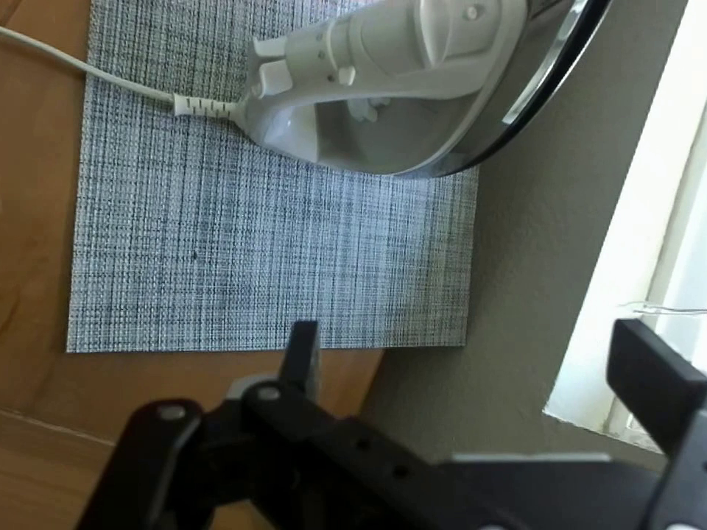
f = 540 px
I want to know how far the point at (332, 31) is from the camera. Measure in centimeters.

Roughly 25.4cm

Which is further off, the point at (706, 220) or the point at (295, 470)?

The point at (706, 220)

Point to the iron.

(391, 59)

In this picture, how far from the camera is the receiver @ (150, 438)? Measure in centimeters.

I don't see the receiver anywhere in the frame.

